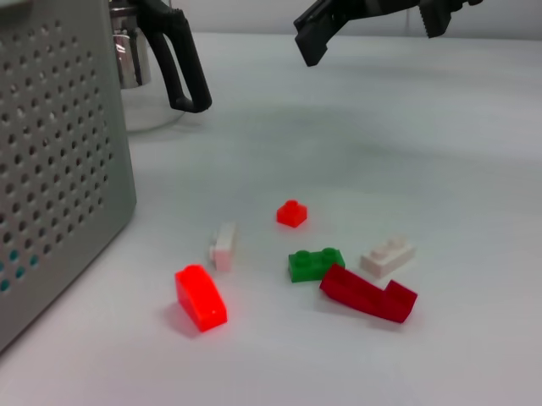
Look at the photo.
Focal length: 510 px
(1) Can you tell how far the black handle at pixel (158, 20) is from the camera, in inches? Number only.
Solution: 17.9
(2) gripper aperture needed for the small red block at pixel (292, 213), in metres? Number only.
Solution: 0.021
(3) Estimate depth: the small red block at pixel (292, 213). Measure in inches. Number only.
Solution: 13.9
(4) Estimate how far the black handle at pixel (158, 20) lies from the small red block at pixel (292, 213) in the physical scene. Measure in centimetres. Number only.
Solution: 22.6
